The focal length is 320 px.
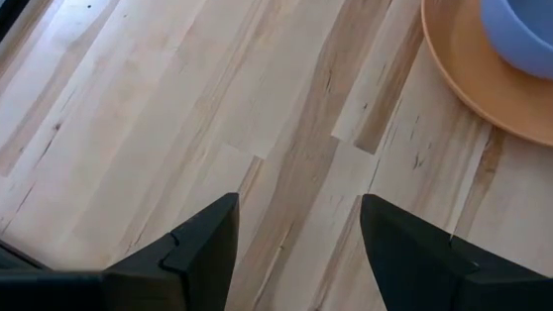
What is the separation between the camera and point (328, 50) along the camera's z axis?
32.6cm

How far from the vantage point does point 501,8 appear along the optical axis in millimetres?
250

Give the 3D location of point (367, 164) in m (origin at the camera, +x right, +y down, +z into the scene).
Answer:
(0.085, 0.009, 0.300)

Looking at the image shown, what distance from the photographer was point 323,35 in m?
0.330

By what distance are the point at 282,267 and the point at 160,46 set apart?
25.6 centimetres

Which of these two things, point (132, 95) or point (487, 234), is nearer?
point (487, 234)

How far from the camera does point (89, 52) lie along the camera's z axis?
339 millimetres

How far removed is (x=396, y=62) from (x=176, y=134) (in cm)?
23.0

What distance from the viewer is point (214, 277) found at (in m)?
0.075

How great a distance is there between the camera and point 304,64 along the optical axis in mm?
324

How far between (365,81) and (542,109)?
0.550ft

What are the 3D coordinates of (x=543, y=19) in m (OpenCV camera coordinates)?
(0.257, -0.131, 0.304)

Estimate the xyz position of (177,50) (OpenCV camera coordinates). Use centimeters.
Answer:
(-10.3, -11.0, 33.4)

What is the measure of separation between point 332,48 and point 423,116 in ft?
0.370

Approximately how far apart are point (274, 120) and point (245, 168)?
2.16 inches

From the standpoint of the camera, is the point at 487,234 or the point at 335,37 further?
the point at 335,37

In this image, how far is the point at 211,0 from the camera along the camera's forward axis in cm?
34.5

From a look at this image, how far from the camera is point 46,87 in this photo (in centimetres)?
33.3

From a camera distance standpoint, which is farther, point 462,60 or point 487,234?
point 462,60

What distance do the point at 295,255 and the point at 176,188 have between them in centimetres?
12.7

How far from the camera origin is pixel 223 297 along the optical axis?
8.4 cm
